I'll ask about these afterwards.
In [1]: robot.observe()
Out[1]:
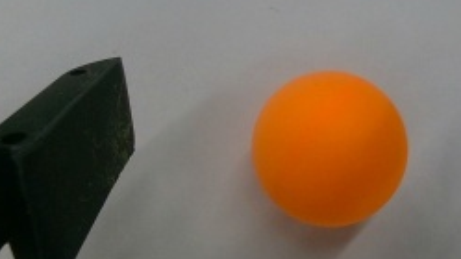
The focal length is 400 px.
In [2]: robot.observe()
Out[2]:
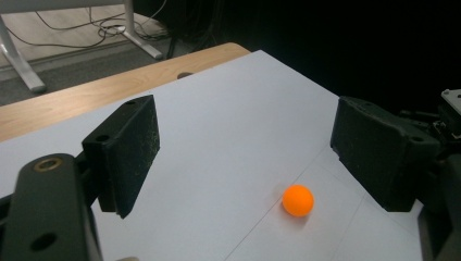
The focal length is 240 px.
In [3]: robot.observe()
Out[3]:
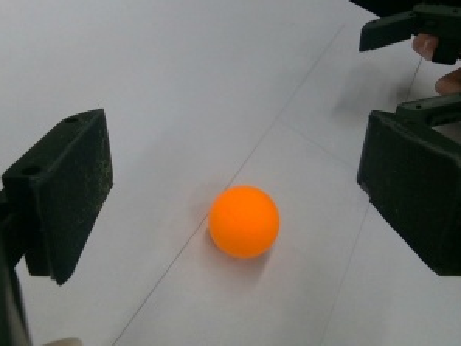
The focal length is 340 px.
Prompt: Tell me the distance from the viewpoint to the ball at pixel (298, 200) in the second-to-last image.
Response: 11.7in

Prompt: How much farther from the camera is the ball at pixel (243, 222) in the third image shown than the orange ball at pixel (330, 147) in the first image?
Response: 3.4in

